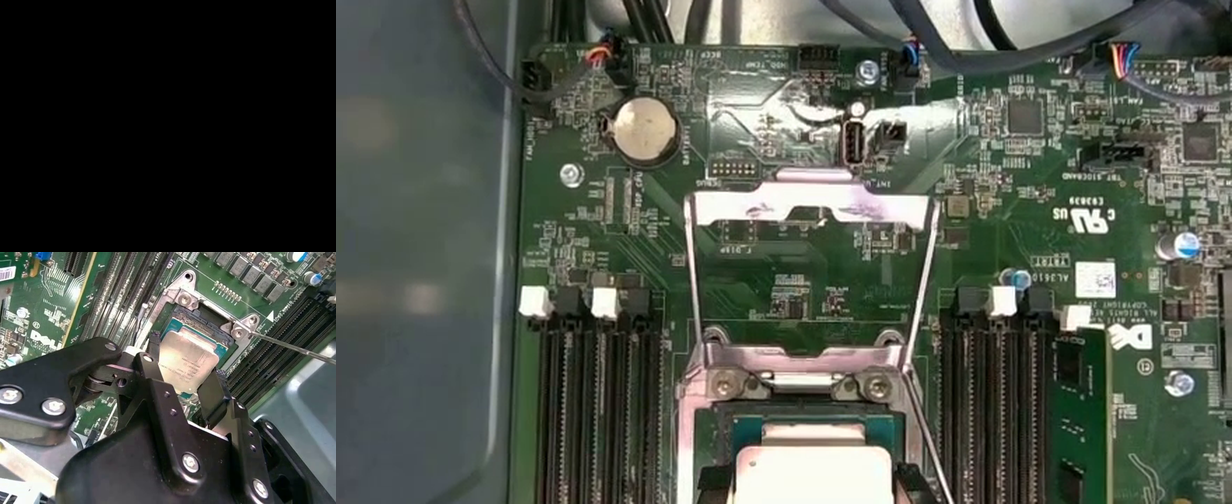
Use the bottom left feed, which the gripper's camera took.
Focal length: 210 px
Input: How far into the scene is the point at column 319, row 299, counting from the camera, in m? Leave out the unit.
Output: 0.130
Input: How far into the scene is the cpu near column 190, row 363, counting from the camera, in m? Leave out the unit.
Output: 0.146
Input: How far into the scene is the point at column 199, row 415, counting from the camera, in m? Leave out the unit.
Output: 0.202
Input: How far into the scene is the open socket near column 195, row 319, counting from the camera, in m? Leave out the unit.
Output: 0.148
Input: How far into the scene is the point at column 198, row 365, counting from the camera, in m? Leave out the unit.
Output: 0.147
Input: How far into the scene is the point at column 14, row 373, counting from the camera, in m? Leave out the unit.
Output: 0.064
